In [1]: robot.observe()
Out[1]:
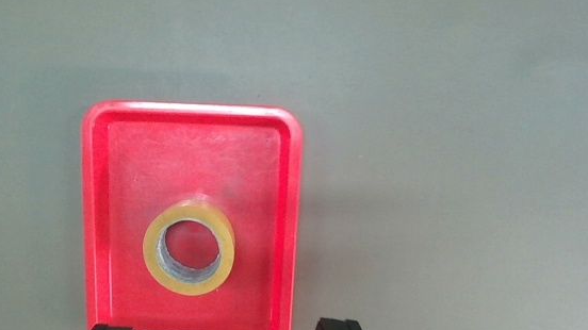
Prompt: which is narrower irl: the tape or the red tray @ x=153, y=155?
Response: tape

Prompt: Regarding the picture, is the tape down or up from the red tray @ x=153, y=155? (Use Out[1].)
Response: down

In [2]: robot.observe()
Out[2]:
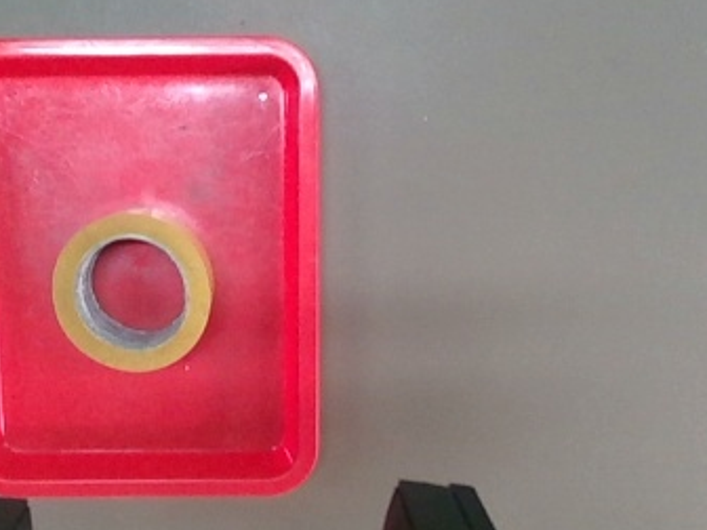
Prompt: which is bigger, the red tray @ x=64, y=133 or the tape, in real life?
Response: red tray

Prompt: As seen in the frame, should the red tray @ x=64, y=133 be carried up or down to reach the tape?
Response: down

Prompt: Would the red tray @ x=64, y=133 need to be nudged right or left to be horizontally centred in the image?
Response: right

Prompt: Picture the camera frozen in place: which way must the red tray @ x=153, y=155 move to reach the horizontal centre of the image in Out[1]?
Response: right

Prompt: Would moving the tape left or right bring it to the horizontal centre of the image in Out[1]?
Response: right

